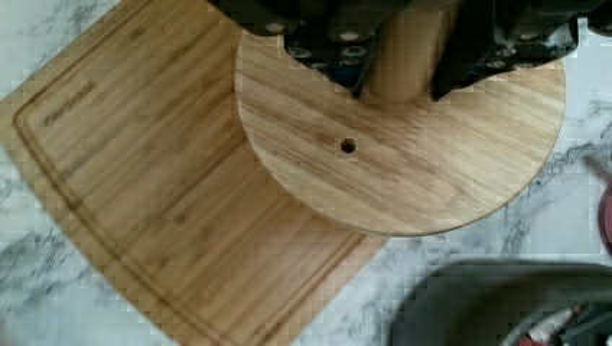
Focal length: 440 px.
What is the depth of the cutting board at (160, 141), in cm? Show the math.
Real span ≈ 29.2 cm
Edges: (77, 41), (310, 320)
Span in pixels = √((310 - 77)² + (320 - 41)²) = 363 px
Depth = focal length × real span / span in pixels = 440 × 29.2 / 363 = 35.4 cm
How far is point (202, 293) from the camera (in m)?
0.33
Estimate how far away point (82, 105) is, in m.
0.36
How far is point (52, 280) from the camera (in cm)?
35.0
